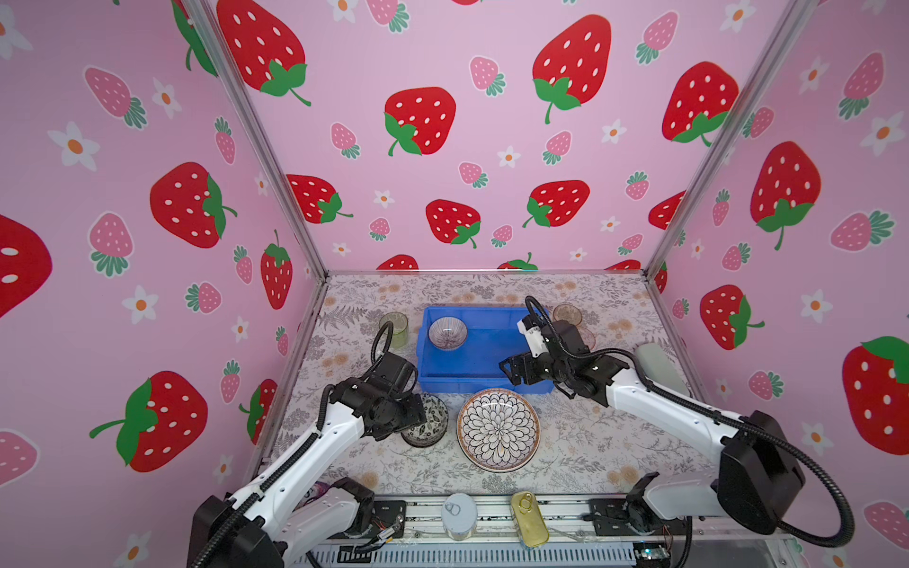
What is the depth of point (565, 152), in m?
0.951
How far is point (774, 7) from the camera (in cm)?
71.4
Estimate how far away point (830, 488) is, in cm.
36.5
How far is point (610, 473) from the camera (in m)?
0.822
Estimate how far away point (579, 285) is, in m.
1.212
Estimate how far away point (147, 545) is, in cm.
59.2
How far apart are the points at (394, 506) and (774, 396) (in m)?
0.879
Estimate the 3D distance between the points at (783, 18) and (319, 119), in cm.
105.9
